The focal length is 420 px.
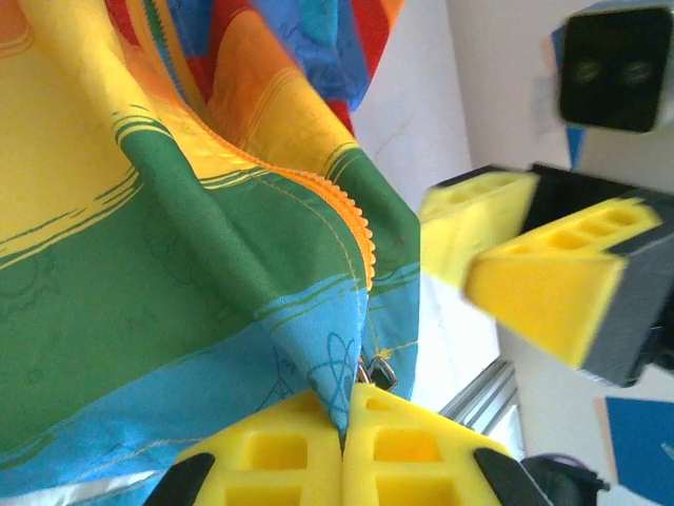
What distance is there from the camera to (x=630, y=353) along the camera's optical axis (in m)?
0.13

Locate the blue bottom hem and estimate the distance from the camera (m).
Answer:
(315,369), 0.071 m

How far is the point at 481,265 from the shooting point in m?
0.12

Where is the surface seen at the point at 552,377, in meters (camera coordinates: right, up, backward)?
(0.344, -0.201, -0.659)

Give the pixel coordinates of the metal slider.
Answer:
[379, 371]

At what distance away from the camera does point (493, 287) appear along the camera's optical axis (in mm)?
118

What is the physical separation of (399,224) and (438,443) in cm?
7.6

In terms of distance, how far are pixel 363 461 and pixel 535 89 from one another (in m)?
0.69

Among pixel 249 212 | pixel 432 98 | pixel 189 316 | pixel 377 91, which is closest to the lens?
pixel 249 212

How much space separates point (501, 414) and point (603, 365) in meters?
0.56

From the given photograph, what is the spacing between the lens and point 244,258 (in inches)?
3.08

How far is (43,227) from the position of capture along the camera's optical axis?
0.12 m

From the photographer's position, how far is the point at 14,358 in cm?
11.7

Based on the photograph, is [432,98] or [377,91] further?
[432,98]

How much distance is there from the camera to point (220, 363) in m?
0.11

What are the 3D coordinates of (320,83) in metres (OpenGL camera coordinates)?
(-0.014, 0.137, -0.336)

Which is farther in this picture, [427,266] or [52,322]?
[427,266]

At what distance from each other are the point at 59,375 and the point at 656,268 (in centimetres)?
17.4

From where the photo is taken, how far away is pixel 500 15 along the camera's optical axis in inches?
25.11

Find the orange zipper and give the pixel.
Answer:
(353, 222)
